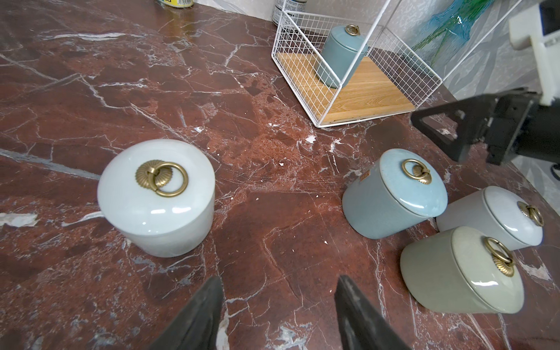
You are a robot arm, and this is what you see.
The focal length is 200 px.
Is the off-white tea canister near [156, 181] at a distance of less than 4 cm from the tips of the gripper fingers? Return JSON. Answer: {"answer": false}
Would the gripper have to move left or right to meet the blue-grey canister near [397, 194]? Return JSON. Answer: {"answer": "right"}
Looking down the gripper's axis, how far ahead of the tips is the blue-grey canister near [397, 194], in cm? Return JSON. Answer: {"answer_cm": 10.5}
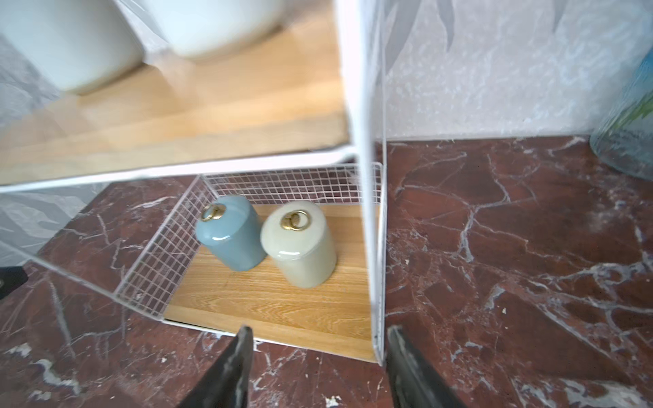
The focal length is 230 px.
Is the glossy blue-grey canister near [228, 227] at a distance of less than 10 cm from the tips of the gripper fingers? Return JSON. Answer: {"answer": false}
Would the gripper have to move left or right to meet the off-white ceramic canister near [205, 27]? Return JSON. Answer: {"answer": "left"}
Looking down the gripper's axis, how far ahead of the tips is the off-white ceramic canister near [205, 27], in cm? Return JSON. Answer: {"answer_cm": 7.7}
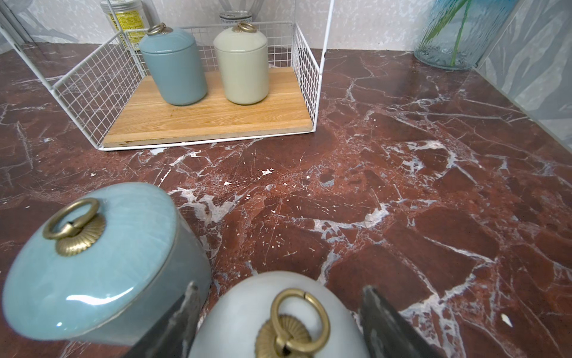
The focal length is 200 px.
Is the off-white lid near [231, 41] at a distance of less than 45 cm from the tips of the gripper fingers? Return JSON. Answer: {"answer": true}
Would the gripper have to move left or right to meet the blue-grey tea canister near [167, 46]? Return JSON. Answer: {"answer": "left"}
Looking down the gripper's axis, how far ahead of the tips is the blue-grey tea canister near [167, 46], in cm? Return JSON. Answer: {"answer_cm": 24.5}
